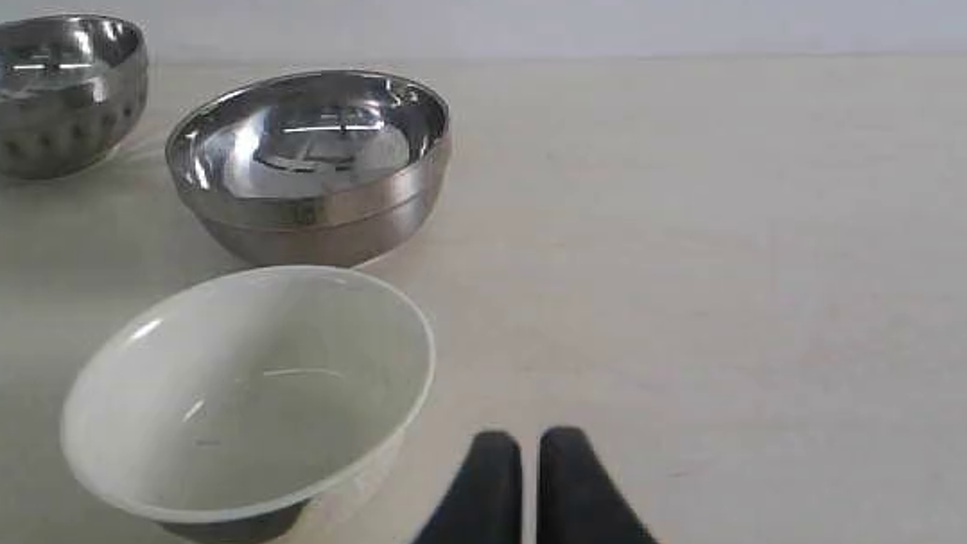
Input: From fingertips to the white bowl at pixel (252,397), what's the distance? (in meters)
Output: ~0.291 meters
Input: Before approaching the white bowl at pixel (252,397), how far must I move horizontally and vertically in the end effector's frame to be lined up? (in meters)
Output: 0.118 meters left / 0.119 meters down
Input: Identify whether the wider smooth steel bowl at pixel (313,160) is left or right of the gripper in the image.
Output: left
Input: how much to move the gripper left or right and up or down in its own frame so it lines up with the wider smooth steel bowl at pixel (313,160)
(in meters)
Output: 0.120 meters left / 0.052 meters down
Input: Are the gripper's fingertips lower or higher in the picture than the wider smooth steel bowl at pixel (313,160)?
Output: lower
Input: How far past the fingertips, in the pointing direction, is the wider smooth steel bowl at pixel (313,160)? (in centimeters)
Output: ~38.7 centimeters
